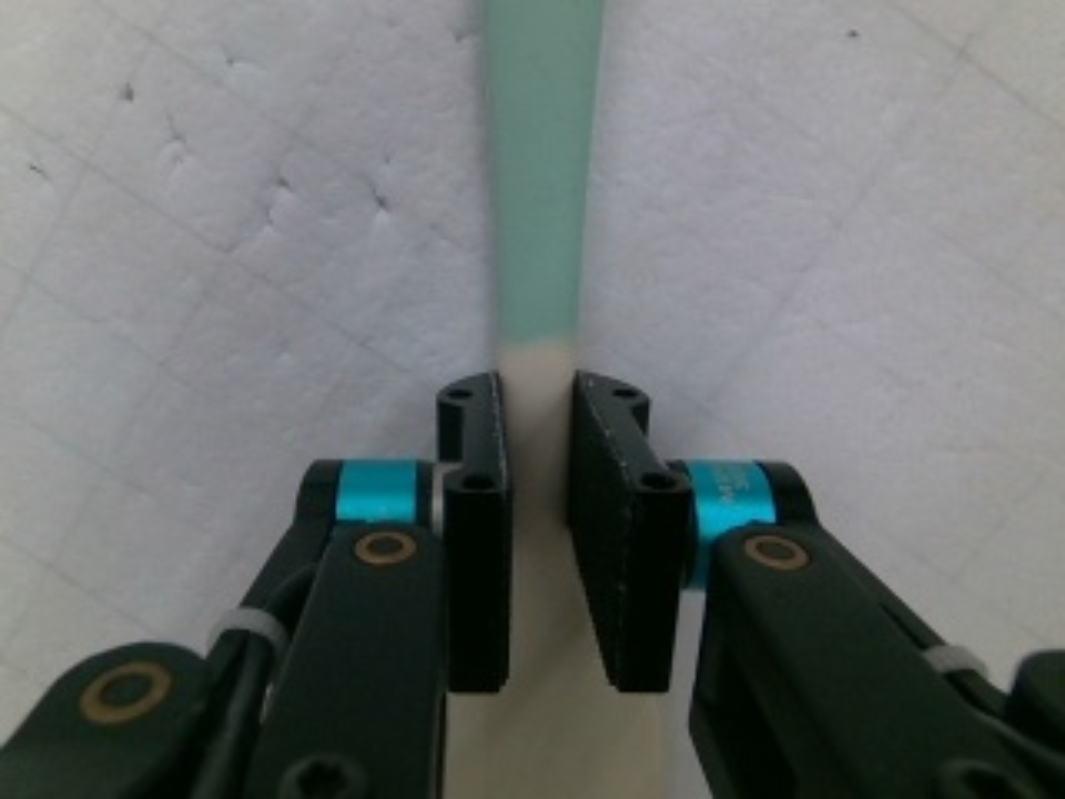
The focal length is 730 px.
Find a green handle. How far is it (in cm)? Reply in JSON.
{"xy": [544, 164], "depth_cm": 10.1}
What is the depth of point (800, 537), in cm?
7.2
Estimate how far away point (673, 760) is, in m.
0.10
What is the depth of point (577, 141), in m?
0.10
